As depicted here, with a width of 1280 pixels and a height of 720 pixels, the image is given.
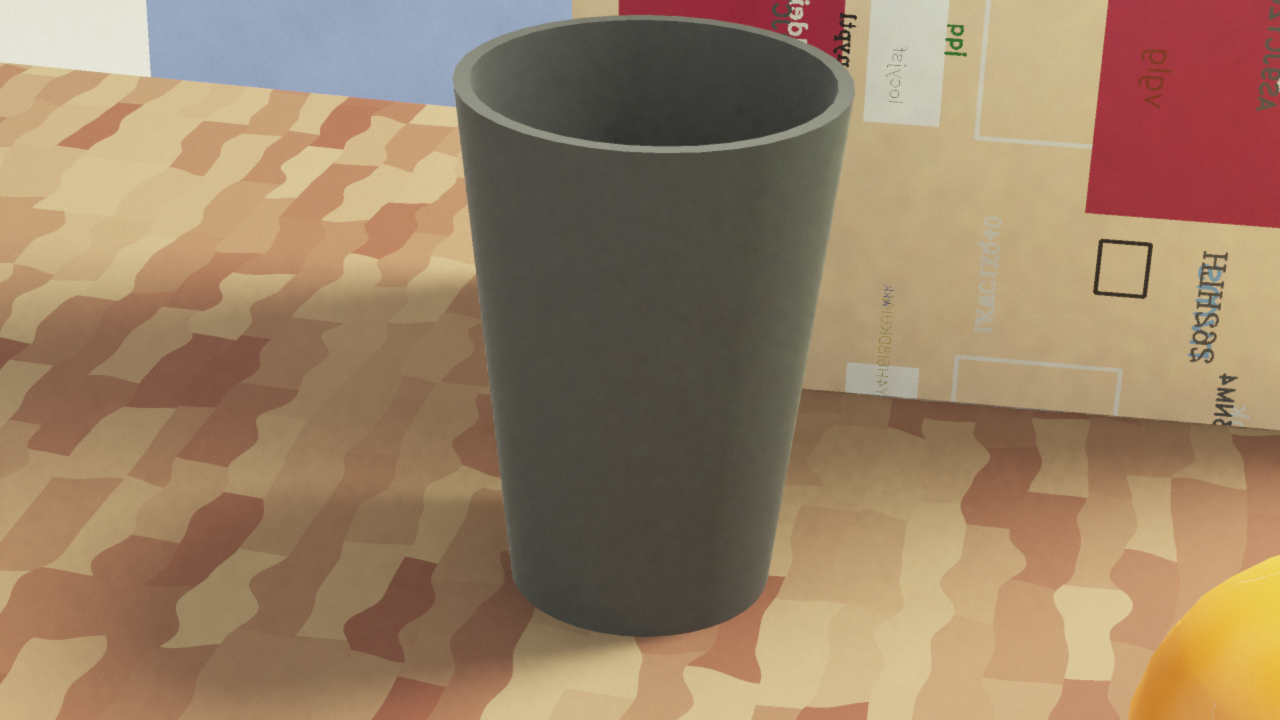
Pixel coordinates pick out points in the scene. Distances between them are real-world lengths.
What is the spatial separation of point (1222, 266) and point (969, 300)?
5.5cm

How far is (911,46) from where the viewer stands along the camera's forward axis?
1.792ft

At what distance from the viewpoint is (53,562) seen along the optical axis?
20.06 inches

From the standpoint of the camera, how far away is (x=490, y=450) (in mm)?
556

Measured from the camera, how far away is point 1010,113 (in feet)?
1.80

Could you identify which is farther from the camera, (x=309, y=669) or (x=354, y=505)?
(x=354, y=505)

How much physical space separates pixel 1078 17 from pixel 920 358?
8.7 centimetres

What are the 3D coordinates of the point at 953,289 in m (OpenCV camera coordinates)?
(0.070, -0.016, 0.569)

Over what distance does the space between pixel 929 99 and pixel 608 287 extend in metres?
0.13

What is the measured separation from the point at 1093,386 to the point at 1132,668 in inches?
4.12

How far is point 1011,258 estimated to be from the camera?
1.850 ft

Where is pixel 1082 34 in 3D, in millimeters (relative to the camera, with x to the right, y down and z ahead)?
(93, -69, 540)

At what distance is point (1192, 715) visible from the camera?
376 millimetres

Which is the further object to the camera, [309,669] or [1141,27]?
[1141,27]

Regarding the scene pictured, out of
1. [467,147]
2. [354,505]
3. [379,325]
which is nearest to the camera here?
[467,147]

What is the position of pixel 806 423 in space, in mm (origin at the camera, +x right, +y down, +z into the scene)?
(37, 14, 571)

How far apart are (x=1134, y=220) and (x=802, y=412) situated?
0.09 m

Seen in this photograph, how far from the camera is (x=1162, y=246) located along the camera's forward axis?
558 millimetres

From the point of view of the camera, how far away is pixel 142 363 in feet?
1.94

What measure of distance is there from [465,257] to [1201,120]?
0.642 feet

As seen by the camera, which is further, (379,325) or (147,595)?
(379,325)

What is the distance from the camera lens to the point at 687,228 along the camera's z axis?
443 mm

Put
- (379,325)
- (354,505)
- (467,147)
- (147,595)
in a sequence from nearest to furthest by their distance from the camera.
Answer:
(467,147)
(147,595)
(354,505)
(379,325)
